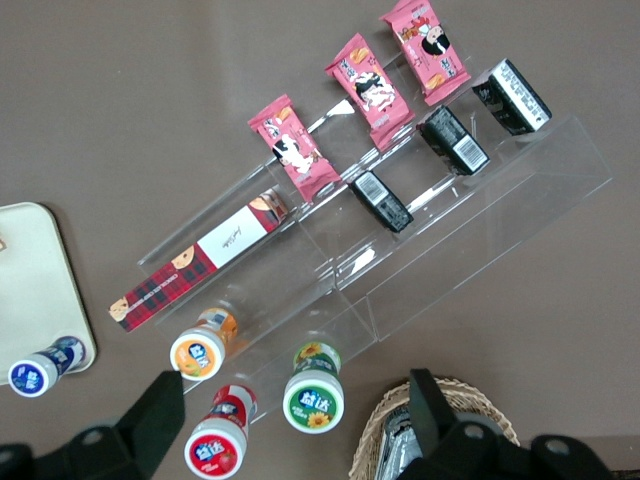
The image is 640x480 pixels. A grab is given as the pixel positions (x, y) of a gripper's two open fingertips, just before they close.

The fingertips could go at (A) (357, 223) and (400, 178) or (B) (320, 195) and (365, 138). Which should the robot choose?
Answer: A

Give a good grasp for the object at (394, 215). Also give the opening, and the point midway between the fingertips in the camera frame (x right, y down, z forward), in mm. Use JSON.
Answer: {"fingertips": [[360, 216], [395, 183]], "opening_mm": 53, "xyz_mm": [59, -44, 425]}

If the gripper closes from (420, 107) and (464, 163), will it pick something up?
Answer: No

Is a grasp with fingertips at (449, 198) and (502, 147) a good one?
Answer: No

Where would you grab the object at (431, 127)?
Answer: [[430, 159], [467, 126]]

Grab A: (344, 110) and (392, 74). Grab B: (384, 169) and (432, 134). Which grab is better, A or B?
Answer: A

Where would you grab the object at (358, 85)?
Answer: [[347, 112], [393, 78]]

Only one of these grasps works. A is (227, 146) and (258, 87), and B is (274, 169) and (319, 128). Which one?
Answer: B

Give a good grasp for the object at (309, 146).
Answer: [[276, 167], [319, 134]]

